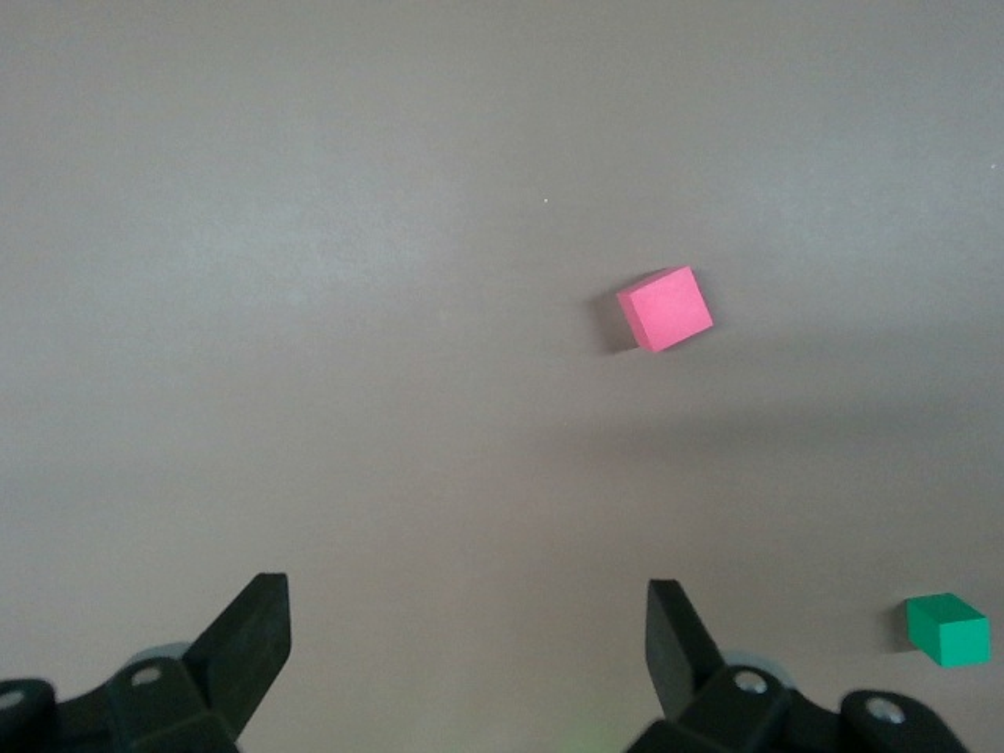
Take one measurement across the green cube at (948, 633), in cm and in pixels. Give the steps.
Real span ≈ 7.2 cm
Edges: (946, 593), (950, 665)
Span in pixels = √((950 − 946)² + (665 − 593)²) = 72 px
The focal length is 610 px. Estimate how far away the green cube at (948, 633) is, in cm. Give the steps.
Distance = focal length × real span / span in pixels = 610 × 7.2 / 72 = 61.0 cm
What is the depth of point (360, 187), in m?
0.581
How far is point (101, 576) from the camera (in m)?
0.643
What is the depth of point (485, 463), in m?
0.625
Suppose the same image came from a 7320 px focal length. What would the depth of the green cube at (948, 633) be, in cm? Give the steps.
Distance = focal length × real span / span in pixels = 7320 × 7.2 / 72 = 732.0 cm
